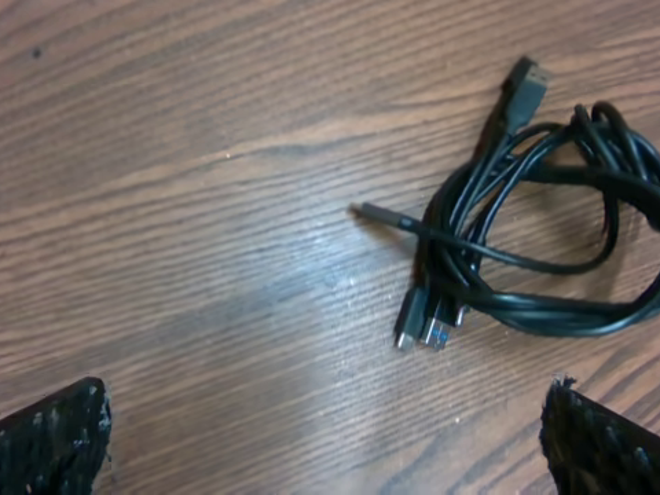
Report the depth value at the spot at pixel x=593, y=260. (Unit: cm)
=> 21.5 cm
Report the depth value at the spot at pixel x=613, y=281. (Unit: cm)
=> 23.2 cm
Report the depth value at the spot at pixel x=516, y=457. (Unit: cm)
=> 20.4 cm
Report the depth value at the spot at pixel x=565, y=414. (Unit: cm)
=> 8.7 cm
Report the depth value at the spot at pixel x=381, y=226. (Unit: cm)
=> 22.4 cm
